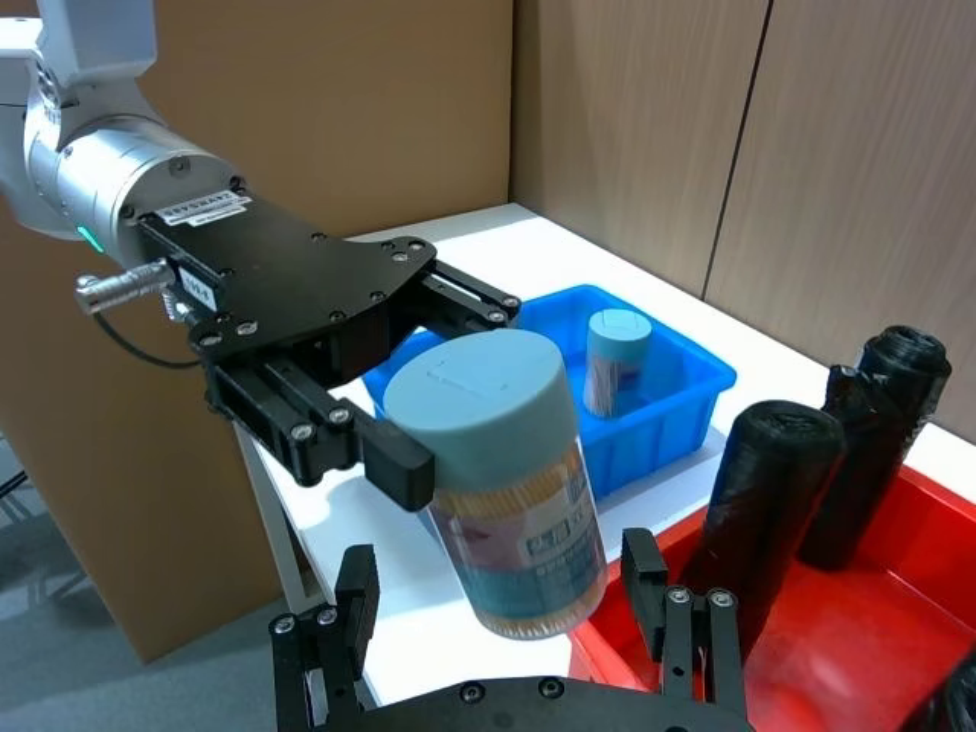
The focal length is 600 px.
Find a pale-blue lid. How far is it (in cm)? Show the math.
Pixel: (485, 400)
Edges: (405, 430), (570, 391)
Apparent span = √((570 − 405)² + (430 − 391)²) = 170 px
Physical span ≈ 4.2 cm
Distance = focal length × physical span ÷ apparent span = 600 × 4.2 ÷ 170 = 14.8 cm
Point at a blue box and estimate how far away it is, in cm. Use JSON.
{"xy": [687, 400], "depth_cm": 42.3}
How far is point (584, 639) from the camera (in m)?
0.271
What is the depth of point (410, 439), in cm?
14.8
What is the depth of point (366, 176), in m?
0.804
